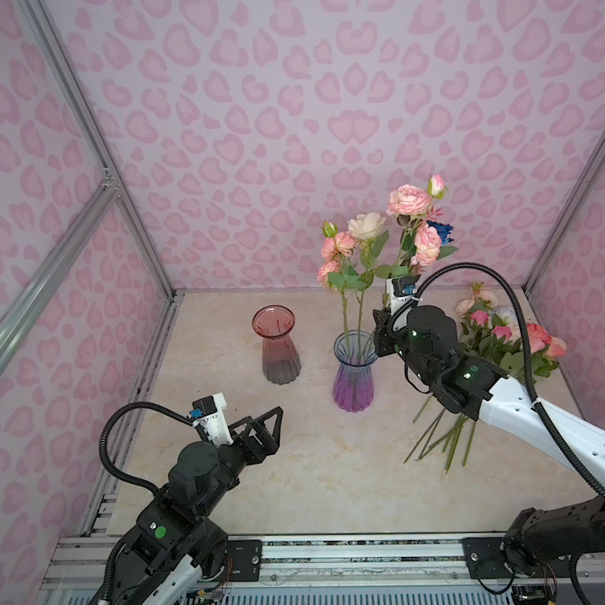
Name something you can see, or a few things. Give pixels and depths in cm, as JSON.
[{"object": "left diagonal aluminium frame bar", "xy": [74, 239], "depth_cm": 78.6}, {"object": "aluminium base rail", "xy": [64, 561], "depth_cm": 77.8}, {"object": "red glass vase", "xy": [281, 364], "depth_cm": 93.9}]
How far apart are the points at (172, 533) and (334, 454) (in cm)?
42.8
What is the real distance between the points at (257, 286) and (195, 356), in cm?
31.6
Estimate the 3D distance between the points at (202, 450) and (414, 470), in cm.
51.5
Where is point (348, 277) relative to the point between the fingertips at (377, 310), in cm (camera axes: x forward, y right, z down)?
-0.3, -5.9, -6.7
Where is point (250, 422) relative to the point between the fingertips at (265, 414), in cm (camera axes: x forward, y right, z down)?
-9.2, -1.0, -0.9
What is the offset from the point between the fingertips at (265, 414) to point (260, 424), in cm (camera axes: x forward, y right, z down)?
-9.5, 0.9, -0.5
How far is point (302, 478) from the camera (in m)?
0.863
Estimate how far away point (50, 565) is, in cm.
75.5
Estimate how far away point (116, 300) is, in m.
1.000
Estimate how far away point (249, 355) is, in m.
1.075
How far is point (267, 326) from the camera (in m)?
0.911
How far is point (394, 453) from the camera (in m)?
0.894
